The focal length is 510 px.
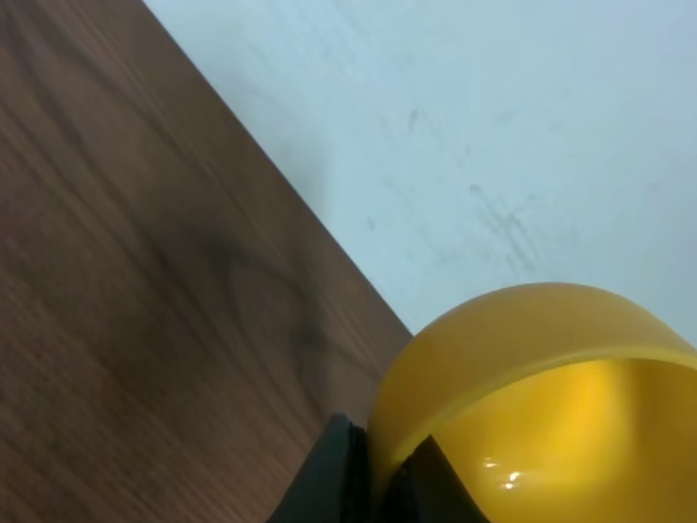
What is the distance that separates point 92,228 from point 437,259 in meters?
0.252

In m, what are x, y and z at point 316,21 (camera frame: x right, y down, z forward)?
(-0.021, -0.163, 0.344)

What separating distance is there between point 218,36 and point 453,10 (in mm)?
185

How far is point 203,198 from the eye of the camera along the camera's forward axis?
376mm

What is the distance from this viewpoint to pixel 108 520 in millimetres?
272

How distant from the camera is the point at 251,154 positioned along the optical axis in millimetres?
421

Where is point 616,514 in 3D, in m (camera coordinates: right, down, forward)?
(0.062, 0.058, 0.112)

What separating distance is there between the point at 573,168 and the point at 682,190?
65 mm

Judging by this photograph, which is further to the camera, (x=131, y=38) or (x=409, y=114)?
(x=131, y=38)

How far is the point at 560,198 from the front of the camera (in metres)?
0.337

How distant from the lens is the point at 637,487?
0.111 meters

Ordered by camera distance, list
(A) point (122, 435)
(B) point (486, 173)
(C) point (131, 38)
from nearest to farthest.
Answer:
(A) point (122, 435) < (B) point (486, 173) < (C) point (131, 38)

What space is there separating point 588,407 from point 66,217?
302mm

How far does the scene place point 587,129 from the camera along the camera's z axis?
30.4cm

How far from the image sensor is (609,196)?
1.053 ft

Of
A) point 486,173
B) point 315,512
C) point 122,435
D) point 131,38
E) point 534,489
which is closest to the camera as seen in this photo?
point 315,512

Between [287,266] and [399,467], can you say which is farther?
[287,266]

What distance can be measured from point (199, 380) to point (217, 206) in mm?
129

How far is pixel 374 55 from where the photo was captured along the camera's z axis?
0.339 metres

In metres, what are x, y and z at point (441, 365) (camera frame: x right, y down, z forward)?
(0.015, 0.016, 0.079)

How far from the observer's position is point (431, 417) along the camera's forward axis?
72 mm

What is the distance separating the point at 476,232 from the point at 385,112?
0.113m

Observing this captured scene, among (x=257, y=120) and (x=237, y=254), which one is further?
(x=257, y=120)
